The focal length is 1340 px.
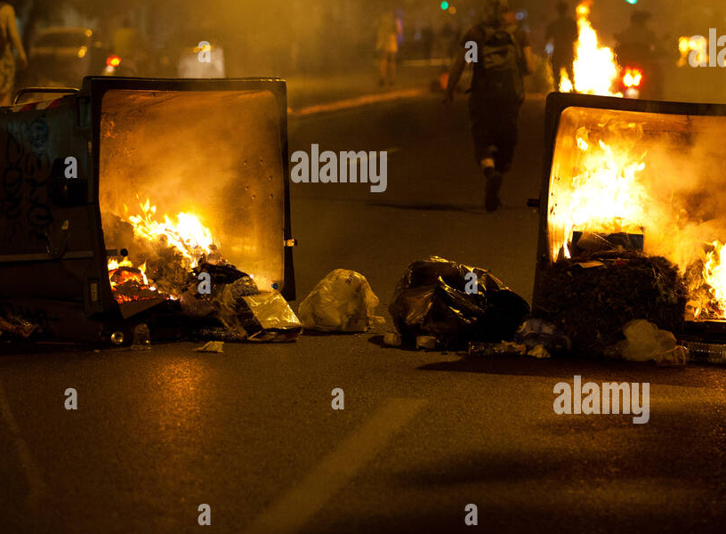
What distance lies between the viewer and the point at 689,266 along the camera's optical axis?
750 centimetres

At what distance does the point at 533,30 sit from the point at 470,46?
59.6 m

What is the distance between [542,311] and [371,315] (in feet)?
3.70

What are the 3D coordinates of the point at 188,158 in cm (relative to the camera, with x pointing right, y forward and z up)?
(-107, 818, 66)

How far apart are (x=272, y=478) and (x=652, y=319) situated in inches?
110

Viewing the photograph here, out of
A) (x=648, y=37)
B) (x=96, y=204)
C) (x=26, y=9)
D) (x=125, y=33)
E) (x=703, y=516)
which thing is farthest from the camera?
(x=26, y=9)

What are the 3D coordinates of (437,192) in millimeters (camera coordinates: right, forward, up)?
(777, 13996, 777)

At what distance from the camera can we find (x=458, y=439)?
5366mm

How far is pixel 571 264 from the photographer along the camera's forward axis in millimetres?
7046

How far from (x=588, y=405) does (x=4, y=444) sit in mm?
2512

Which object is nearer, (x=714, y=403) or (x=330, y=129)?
(x=714, y=403)

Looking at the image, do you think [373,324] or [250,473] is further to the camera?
[373,324]

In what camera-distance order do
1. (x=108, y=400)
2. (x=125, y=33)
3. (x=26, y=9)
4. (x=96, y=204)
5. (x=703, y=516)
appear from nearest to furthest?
(x=703, y=516) < (x=108, y=400) < (x=96, y=204) < (x=125, y=33) < (x=26, y=9)

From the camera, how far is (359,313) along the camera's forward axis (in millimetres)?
7644

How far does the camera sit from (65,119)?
7.19 meters

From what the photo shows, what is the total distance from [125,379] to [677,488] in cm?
273

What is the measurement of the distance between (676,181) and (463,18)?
224 ft

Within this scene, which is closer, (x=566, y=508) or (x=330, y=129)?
(x=566, y=508)

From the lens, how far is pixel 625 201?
7695 mm

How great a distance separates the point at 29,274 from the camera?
7.45 meters

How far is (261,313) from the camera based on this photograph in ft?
24.0

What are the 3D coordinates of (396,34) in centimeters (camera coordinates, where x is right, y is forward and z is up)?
(84, 3337, 583)

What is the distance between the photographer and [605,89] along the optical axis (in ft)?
47.4
